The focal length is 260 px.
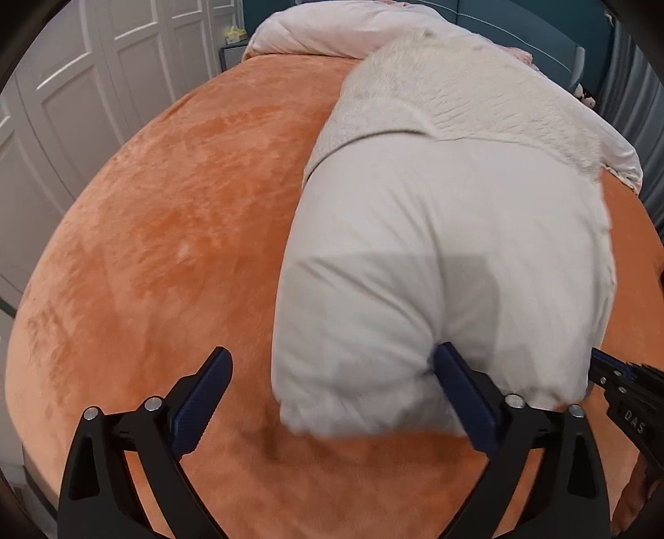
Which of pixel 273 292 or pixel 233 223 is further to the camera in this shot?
pixel 233 223

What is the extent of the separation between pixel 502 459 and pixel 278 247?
18.6cm

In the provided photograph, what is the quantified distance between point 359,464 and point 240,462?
69 mm

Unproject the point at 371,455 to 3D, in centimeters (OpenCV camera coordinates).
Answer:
(2.2, 10.2, 12.2)

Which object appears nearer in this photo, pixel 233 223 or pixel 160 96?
pixel 233 223

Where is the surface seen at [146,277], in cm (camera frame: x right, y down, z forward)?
(-15.3, -0.2, 17.1)

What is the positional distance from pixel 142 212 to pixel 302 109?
26.7cm

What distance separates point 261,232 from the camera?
0.654ft

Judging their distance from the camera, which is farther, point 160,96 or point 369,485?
point 160,96

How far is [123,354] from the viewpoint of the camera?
138 mm

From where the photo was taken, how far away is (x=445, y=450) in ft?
0.402

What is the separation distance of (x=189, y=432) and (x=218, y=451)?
3.00 inches

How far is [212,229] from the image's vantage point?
19.7 cm

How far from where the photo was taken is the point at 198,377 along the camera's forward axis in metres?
0.083

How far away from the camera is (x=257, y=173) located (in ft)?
0.780

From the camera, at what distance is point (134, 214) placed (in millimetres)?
204

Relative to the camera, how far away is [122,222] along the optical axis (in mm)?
198

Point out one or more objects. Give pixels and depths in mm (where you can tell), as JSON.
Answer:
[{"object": "pale duvet", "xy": [324, 32]}, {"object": "orange plush bedspread", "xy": [165, 231], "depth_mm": 194}]
